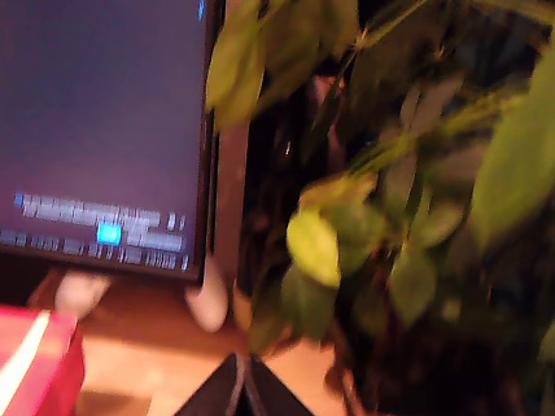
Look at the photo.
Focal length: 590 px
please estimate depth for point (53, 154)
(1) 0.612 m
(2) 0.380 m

2

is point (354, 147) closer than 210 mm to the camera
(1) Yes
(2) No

2

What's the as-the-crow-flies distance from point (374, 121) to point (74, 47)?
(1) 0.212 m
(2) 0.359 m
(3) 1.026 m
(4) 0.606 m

1

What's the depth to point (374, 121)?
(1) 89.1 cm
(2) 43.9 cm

2

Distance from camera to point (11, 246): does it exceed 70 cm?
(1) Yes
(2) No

2

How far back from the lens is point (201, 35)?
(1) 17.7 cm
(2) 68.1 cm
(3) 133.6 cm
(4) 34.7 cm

4

